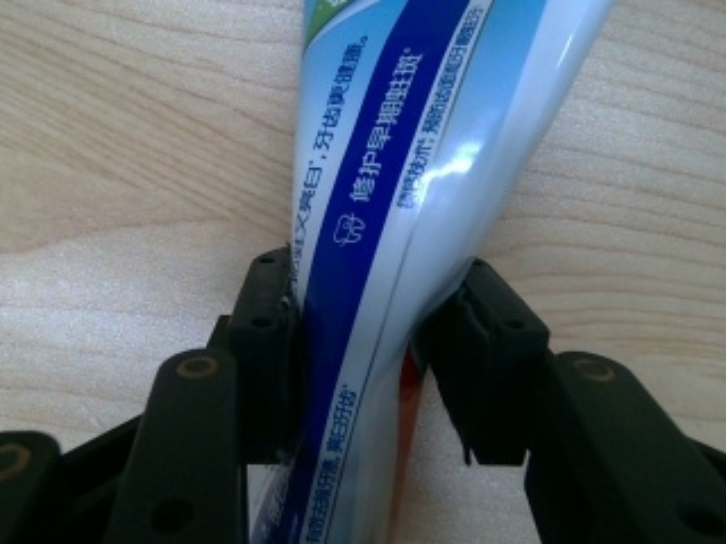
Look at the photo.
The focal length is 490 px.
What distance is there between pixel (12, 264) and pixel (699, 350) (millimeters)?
156 millimeters
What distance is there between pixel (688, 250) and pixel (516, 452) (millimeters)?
68 millimeters
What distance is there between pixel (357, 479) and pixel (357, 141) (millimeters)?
52 millimeters
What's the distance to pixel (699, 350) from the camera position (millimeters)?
It's 117 millimeters away.
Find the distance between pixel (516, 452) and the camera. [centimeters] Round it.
8 centimeters, roughly.
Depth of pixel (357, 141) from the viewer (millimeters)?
Somewhere near 70 millimeters.
